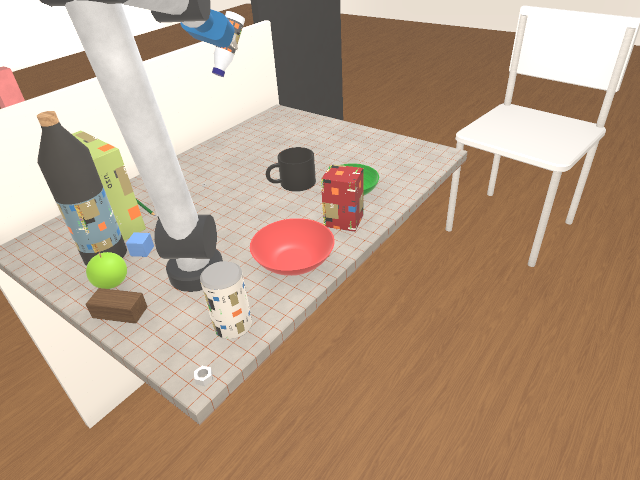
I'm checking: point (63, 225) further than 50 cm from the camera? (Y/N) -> Y.
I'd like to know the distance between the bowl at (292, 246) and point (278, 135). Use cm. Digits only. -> 55.7
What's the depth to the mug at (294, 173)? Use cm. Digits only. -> 113.4
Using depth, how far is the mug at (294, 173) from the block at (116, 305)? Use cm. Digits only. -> 50.6
